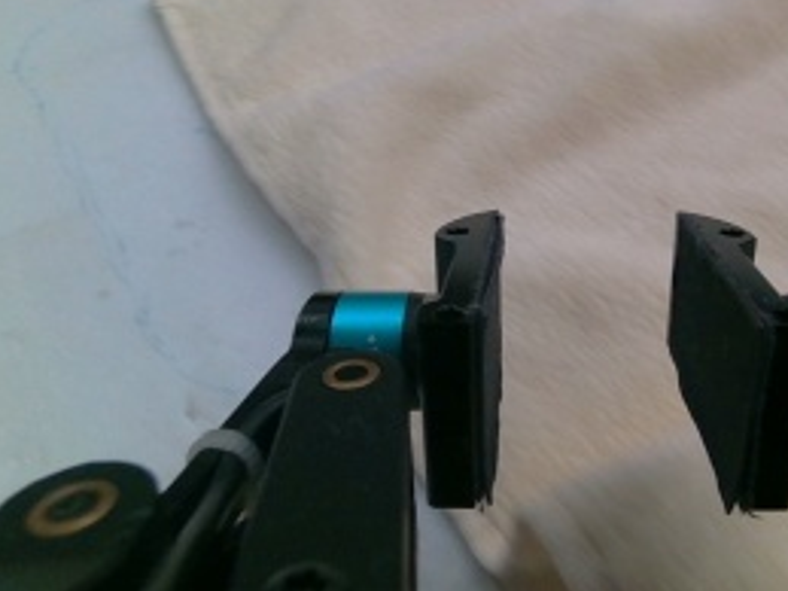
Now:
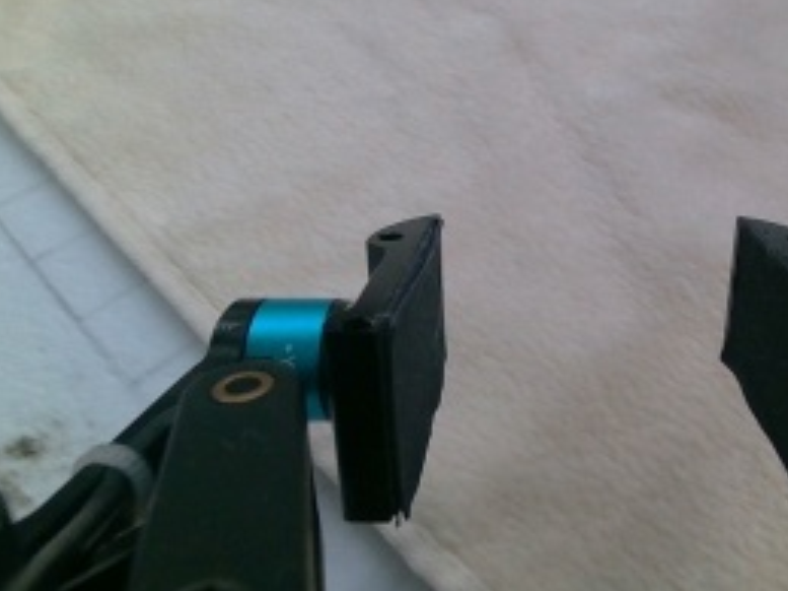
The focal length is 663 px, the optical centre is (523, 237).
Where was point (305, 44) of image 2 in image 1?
hidden
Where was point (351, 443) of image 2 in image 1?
on the gripper
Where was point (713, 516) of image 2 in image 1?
out of view
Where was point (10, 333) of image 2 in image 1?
out of view
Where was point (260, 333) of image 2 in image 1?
on the gripper
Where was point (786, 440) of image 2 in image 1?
on the gripper
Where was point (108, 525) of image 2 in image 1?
on the gripper
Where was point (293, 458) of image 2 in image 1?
on the gripper
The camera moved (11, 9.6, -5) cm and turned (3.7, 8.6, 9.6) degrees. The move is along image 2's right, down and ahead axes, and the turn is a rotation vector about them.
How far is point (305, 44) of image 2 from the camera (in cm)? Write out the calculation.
Same point in image 1: hidden, so can't triangulate
Estimated depth ≈ 22.3 cm
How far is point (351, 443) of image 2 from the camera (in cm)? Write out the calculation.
Same point in image 1: it moves with the camera, so can't triangulate
Estimated depth ≈ 7.5 cm
